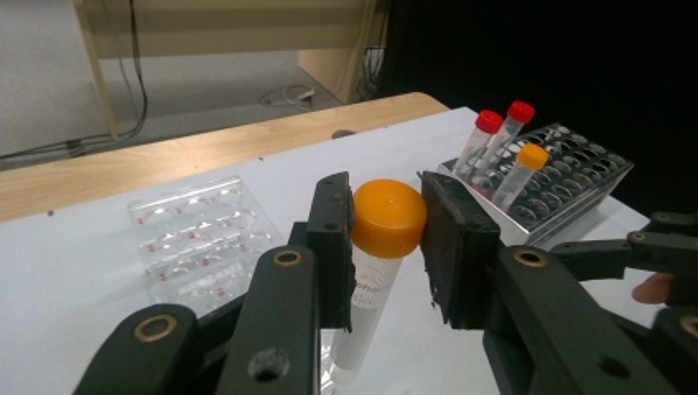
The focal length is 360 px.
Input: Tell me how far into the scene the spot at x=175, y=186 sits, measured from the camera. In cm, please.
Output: Roughly 35.4 centimetres from the viewpoint.
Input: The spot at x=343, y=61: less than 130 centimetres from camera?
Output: Nope
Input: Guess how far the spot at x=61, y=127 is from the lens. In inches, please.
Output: The depth is 58.1 inches.
